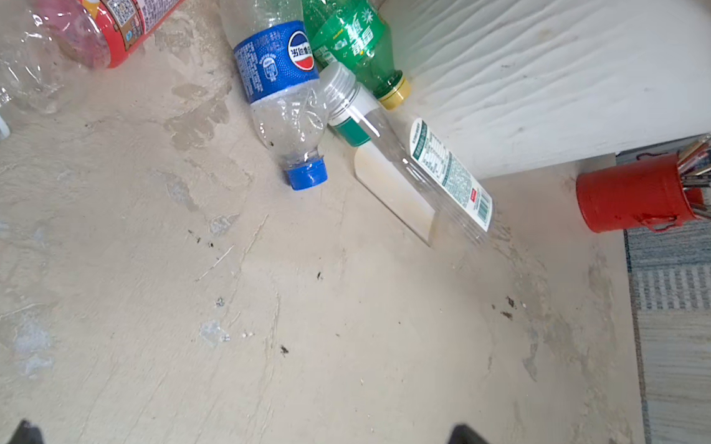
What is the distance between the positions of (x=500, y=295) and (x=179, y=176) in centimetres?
40.4

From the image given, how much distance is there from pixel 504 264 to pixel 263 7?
41.0 cm

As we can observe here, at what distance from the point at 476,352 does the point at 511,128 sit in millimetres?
219

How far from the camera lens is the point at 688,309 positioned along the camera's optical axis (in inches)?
32.62

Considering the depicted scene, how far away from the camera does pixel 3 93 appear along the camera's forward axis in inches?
7.75

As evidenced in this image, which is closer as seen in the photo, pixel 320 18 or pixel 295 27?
pixel 295 27

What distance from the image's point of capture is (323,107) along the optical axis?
317mm

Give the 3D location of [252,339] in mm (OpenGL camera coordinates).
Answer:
(-75, -79, -294)

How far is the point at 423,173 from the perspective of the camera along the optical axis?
1.227 feet

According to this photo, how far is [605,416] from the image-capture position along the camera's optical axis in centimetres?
66.9

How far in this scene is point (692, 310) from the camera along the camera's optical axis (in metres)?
0.826

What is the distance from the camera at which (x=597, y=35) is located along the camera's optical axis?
327mm

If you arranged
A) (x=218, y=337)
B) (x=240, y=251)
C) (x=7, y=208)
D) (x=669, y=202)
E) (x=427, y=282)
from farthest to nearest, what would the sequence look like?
(x=669, y=202), (x=427, y=282), (x=240, y=251), (x=218, y=337), (x=7, y=208)

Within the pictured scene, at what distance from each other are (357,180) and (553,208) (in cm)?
39.4

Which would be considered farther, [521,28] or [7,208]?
[521,28]

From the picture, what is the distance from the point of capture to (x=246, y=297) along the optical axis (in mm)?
295

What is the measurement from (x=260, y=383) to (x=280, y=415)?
1.05 inches

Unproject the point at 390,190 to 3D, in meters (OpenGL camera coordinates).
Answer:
(0.030, 0.030, -0.436)

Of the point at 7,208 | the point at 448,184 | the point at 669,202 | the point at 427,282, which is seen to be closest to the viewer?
the point at 7,208

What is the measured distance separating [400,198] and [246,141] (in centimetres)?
18.1

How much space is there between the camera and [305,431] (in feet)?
1.030

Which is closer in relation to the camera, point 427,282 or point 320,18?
point 320,18

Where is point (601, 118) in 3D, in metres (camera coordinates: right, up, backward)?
(0.175, 0.074, -0.368)
